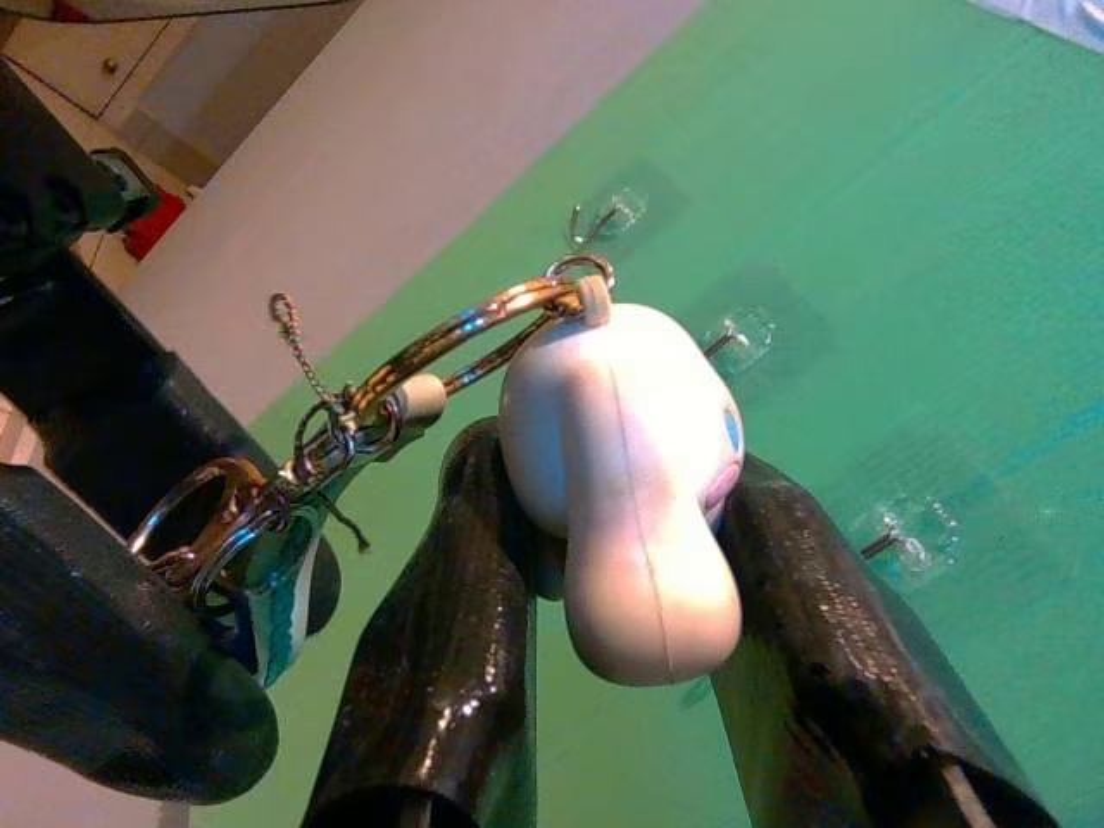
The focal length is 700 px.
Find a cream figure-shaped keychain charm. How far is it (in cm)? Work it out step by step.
Pixel: (618, 418)
Edges: (575, 318), (710, 669)
Apparent size = √((710 - 575)² + (669 - 318)²) = 376 px
Actual size ≈ 3.8 cm
Distance from the camera = focal length × actual size / apparent size = 700 × 3.8 / 376 = 7.1 cm
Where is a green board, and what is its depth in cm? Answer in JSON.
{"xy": [875, 171], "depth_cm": 26.0}
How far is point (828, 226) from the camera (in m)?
0.26
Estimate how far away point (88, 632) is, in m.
0.08
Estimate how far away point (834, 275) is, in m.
0.25
